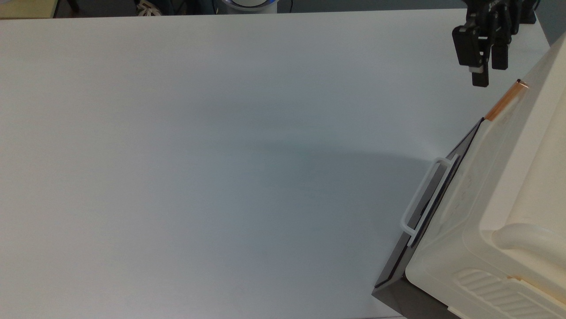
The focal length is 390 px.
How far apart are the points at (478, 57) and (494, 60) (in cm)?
8.9
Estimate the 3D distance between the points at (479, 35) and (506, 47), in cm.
6.5
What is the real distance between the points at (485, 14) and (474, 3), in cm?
2.2
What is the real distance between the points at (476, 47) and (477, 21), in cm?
3.3
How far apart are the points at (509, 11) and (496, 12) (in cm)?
3.2
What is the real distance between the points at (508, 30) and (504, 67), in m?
0.061
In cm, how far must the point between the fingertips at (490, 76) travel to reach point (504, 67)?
2.7
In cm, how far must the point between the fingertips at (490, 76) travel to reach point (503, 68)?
2.7
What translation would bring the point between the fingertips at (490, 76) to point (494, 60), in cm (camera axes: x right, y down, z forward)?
1.1, -2.5, 0.9
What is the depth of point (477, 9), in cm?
51.2
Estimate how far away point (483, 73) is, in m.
0.562
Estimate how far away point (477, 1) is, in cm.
50.7
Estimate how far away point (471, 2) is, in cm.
51.3
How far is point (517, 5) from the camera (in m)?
0.560
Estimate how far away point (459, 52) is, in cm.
54.0
